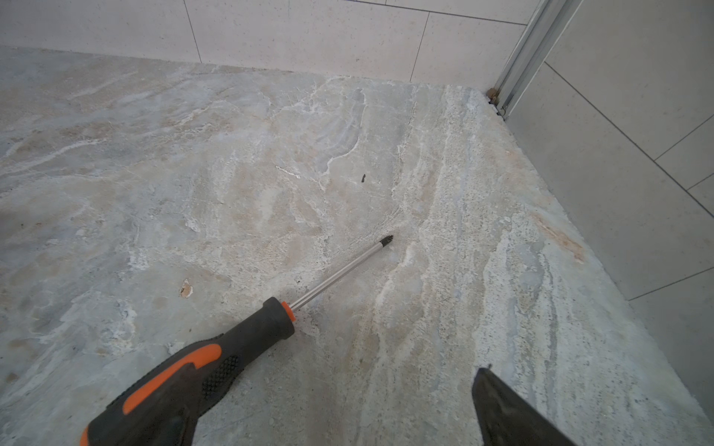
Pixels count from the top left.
What's the depth to the point at column 631, row 94?
Answer:
Approximately 0.244 m
In the actual world, the point at column 129, row 165 is how far from the point at column 600, row 265?
Answer:
Approximately 0.416 m
How far away does the point at column 612, row 245 sit from the point where this was shot?
Answer:
Approximately 0.255 m
Quick one: depth of the point at column 148, row 309?
Answer:
Approximately 0.156 m
Estimate the distance from the camera to the point at column 524, row 364.
Answer:
Approximately 0.161 m
Is the point at column 600, row 265 in front of the point at column 462, row 312, as seen from the camera?
Answer:
No
